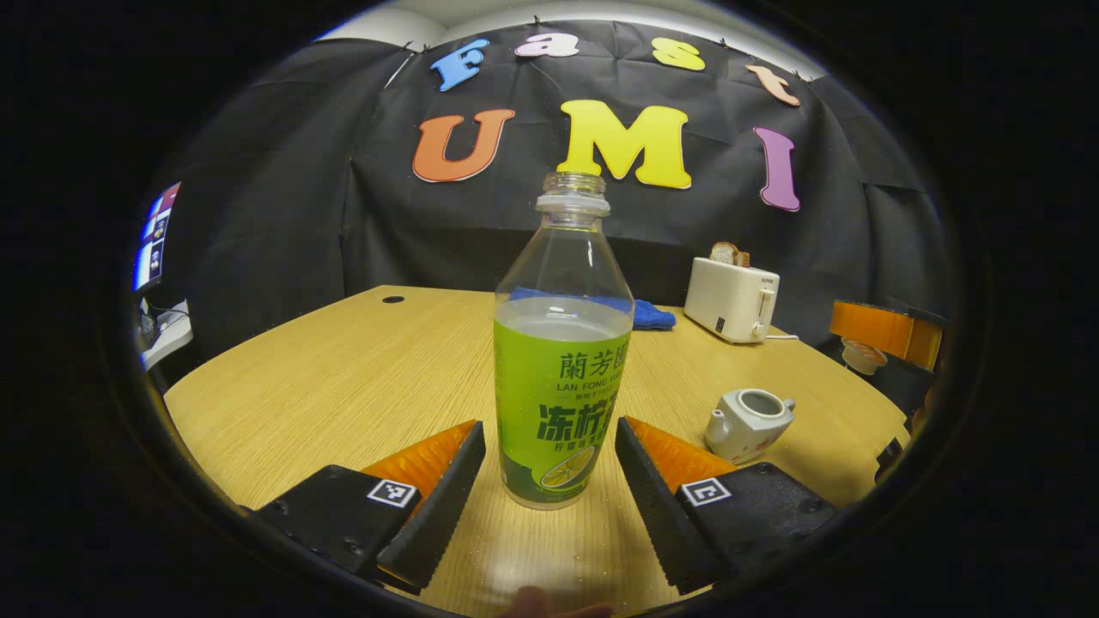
The estimated width of the bottle @ (562, 327) is 0.053 metres.
The range from the camera to the bottle @ (562, 327) is 0.096 metres.
The camera is separated from the white toaster @ (731, 290) by 0.409 metres.
